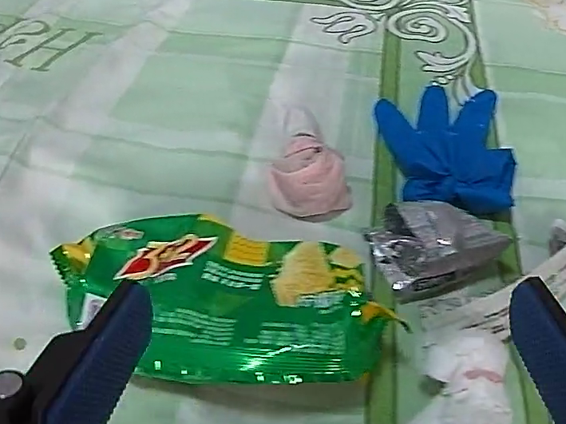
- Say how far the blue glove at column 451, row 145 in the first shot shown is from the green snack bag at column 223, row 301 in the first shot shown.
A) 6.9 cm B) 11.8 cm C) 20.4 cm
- C
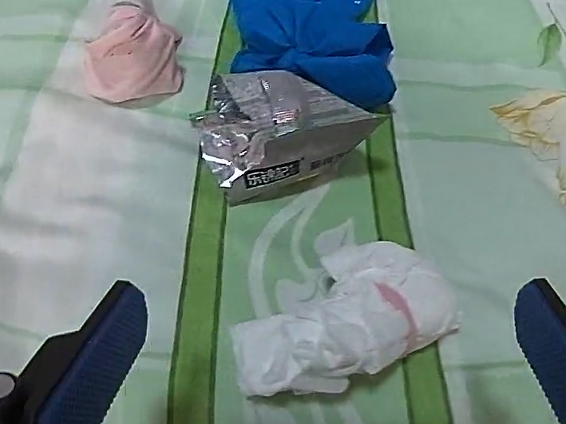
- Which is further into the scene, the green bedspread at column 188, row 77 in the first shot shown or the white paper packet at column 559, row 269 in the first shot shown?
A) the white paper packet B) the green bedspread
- B
